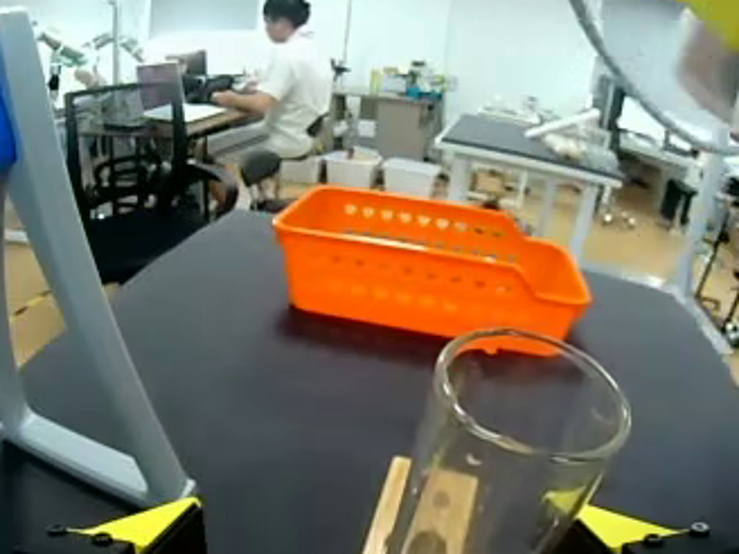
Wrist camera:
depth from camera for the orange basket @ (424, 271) Approx. 0.407 meters.
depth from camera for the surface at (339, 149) Approx. 4.001 meters.
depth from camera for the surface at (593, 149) Approx. 1.796 meters.
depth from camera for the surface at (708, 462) Approx. 0.305 meters.
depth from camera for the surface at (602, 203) Approx. 4.203 meters.
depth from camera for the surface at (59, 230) Approx. 0.171 meters.
